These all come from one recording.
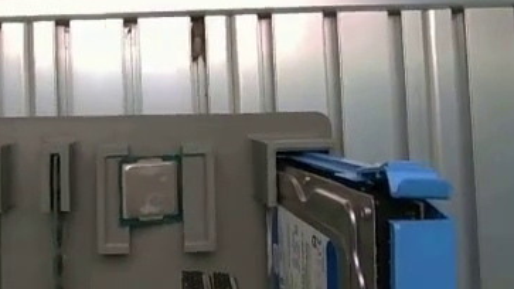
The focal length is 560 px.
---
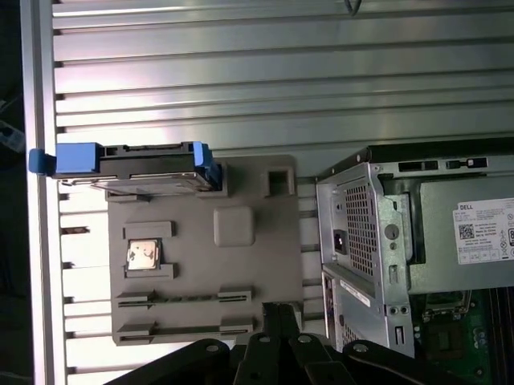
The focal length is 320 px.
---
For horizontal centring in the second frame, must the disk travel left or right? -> right
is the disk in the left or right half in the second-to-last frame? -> right
